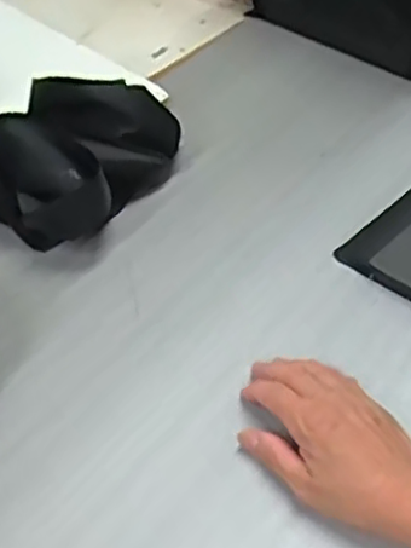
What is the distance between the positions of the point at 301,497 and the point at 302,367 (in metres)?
0.09

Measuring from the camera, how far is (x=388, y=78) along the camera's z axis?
866mm

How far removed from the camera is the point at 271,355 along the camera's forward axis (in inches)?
24.06

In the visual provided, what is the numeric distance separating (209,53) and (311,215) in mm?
330

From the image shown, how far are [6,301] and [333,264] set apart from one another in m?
0.27

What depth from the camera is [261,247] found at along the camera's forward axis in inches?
26.66

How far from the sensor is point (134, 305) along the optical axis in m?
0.66

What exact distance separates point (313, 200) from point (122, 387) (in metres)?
0.24

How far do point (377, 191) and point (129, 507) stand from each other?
1.170ft

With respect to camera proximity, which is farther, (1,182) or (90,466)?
(1,182)

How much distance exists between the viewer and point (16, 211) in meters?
0.68

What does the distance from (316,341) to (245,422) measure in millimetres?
95

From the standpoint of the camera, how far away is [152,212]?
0.72 meters

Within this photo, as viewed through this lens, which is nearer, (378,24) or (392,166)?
(392,166)

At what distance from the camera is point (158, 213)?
717 mm

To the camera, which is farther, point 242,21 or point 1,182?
point 242,21

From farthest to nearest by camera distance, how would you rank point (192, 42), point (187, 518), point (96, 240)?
1. point (192, 42)
2. point (96, 240)
3. point (187, 518)

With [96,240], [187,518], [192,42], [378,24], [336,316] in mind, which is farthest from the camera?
[192,42]

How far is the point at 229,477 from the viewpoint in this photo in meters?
0.53

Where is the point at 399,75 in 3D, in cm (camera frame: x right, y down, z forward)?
(21.1, -21.5, 83.7)

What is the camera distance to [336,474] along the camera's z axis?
46.5 centimetres

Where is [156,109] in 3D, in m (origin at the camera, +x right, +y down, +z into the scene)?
(-0.043, -0.149, 0.725)

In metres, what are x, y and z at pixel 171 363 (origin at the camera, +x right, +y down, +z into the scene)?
(-0.026, 0.070, 0.611)
